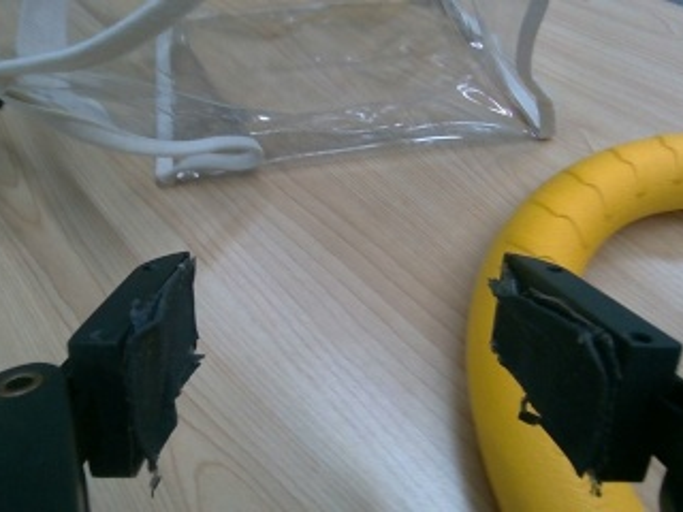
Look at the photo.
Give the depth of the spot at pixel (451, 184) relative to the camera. 11.0 inches.
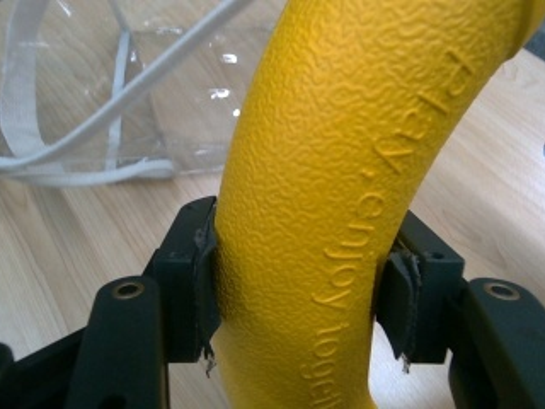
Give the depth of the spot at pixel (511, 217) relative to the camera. 12.1 inches.
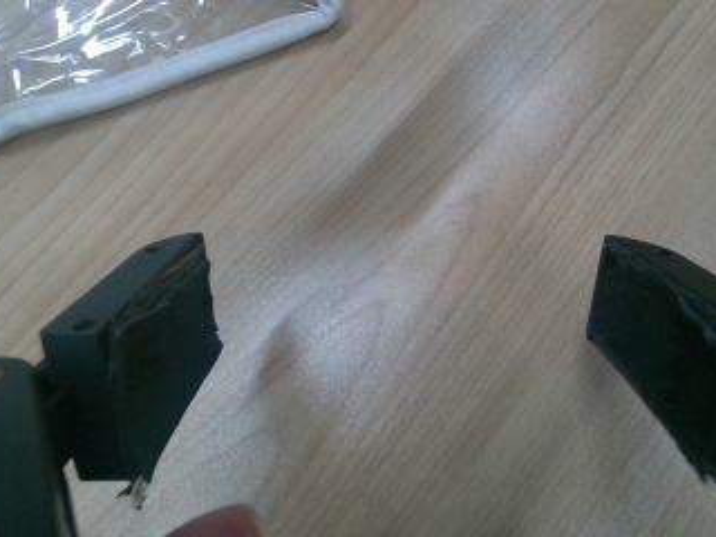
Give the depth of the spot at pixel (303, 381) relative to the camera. 4.8 inches.
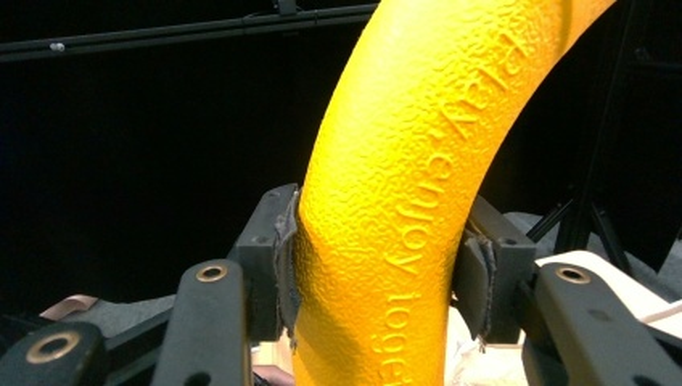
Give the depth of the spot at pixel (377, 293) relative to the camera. 3.0 inches.
